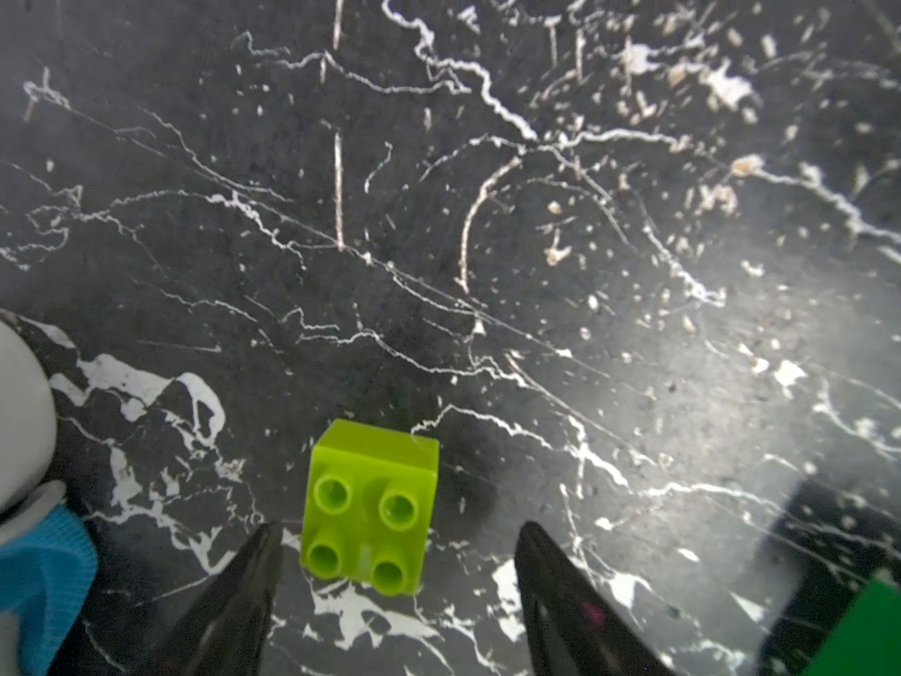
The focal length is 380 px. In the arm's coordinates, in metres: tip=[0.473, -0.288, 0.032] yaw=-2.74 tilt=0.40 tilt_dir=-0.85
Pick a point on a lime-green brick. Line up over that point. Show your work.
Lime-green brick: pixel (370, 510)
Where the gripper would land: (402, 546)
Gap right in the image ≈ -0.007 m
Gap up in the image ≈ 0.011 m
Image right, in the arm's axes = (cos(yaw), sin(yaw)) = (cos(-2.74), sin(-2.74)) = (-0.920, -0.391)
Image up, in the arm's axes = (-sin(yaw), cos(yaw)) = (0.391, -0.920)
Move = gap right × image right + gap up × image up = -0.007 × (-0.920, -0.391) + 0.011 × (0.391, -0.920) = (0.011, -0.007) m
Goal = tip + move = (0.473, -0.288) + (0.011, -0.007) = (0.484, -0.295) m
Distance to move = √(0.011² + (-0.007)²) = 0.013 m
Lined up before the move (within 0.02 m)? 0.013 < 0.02, so yes
